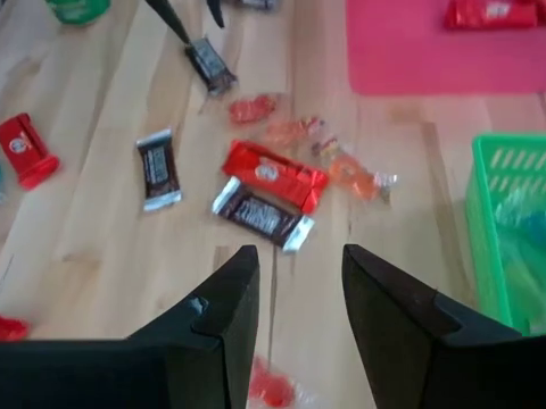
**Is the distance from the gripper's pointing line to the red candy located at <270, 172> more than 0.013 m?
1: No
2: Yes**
2

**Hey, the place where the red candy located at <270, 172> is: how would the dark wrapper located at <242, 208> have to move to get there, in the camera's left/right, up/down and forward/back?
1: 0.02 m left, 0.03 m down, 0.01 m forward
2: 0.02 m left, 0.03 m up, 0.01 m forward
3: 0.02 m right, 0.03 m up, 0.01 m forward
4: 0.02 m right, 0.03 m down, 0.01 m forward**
3

